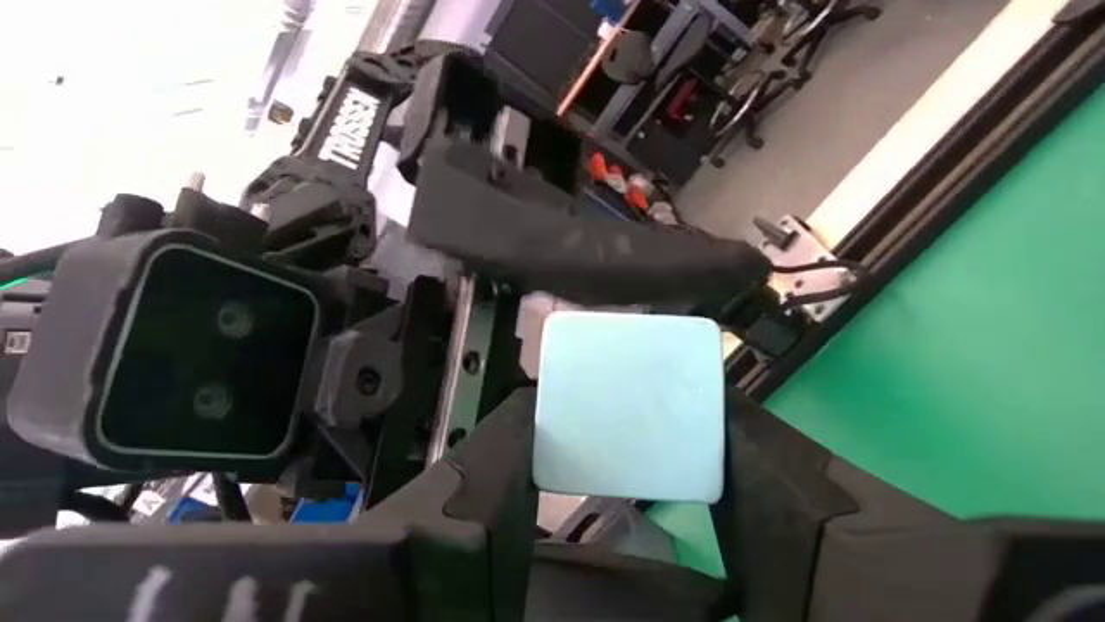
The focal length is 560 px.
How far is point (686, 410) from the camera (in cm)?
8.9
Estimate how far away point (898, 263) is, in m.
0.462
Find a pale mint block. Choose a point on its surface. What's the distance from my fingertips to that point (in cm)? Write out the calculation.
Where the fingertips would meet: pixel (609, 408), depth ~ 10.9 cm
Pale mint block: pixel (631, 406), depth ~ 9.0 cm
Ahead = object depth - fingertip depth = 9.0 - 10.9 = -1.9 cm
Right of the fingertips ~ 0.2 cm
Down from the fingertips ~ -0.3 cm
Distance = sqrt(ahead**2 + right**2 + down**2) = sqrt((-1.9)**2 + 0.2**2 + (-0.3)**2) = 1.9 cm
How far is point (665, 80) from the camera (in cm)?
333.3
